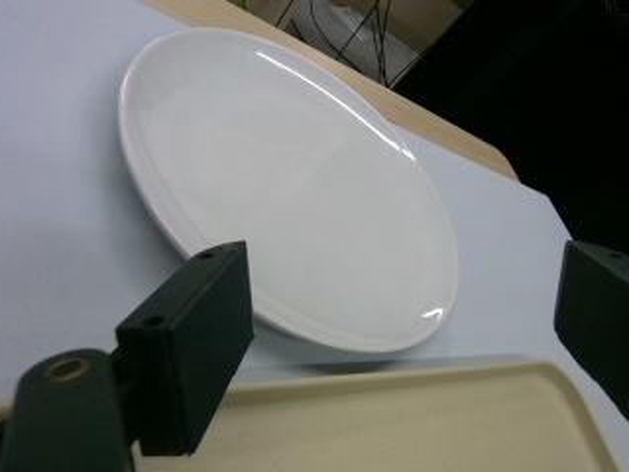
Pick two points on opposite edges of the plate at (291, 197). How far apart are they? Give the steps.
Physical size ≈ 19.3 cm
Opposite edges: (135, 60), (443, 319)
Size in pixels = √((443 − 135)² + (319 − 60)²) = 402 px
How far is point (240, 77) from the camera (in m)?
0.247
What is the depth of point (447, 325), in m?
0.264
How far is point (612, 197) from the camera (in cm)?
105.2
